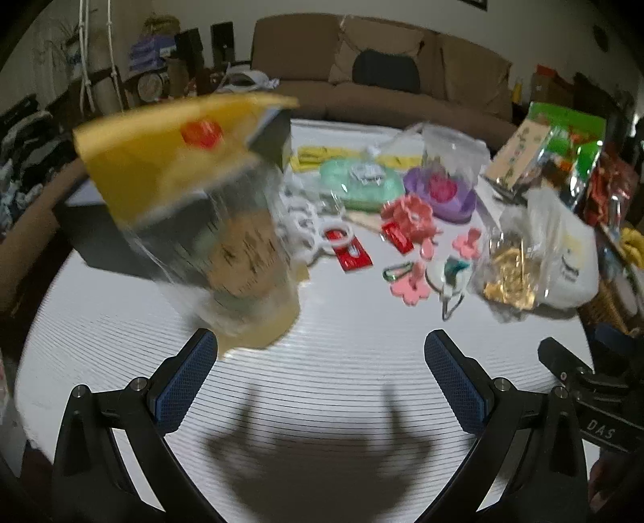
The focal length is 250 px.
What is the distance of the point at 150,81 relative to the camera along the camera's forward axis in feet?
3.303

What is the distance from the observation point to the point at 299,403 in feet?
0.546

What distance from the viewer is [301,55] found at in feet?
3.552

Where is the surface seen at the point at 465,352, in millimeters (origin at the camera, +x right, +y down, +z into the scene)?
(137, 87, 191)

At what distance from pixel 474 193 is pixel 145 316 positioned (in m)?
0.484

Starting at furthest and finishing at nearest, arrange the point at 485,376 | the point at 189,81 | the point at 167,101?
the point at 189,81 > the point at 167,101 > the point at 485,376

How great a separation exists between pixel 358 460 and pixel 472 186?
35.9cm

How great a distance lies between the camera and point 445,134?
0.284 metres

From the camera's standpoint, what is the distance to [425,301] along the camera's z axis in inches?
9.02

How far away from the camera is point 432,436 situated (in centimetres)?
14.2

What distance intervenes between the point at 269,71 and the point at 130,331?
62.66 inches

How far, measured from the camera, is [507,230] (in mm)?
263

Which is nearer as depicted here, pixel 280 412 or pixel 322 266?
pixel 280 412

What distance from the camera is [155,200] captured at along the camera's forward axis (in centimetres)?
9.9

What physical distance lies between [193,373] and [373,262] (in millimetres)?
215

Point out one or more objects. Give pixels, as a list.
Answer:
- clear packet [226,258]

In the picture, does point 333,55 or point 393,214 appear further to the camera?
point 333,55

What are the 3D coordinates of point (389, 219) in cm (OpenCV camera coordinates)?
(9.0, -5.3, 30.7)
